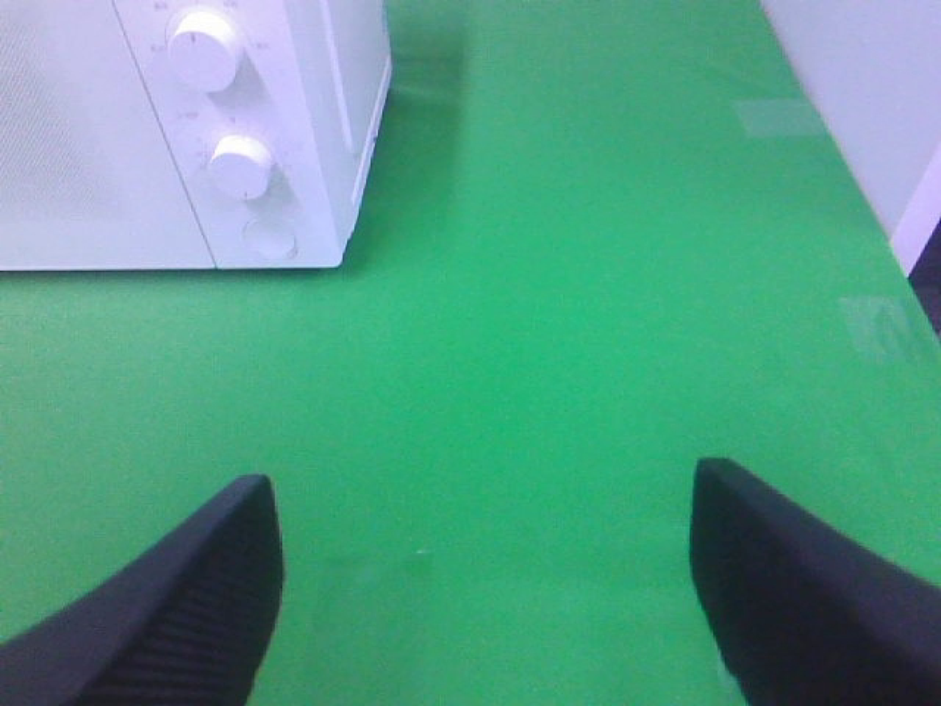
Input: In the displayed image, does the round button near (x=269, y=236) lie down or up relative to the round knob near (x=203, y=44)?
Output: Down.
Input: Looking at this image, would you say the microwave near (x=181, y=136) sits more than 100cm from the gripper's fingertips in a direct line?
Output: No.
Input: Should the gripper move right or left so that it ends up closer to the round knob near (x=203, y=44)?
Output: Left.
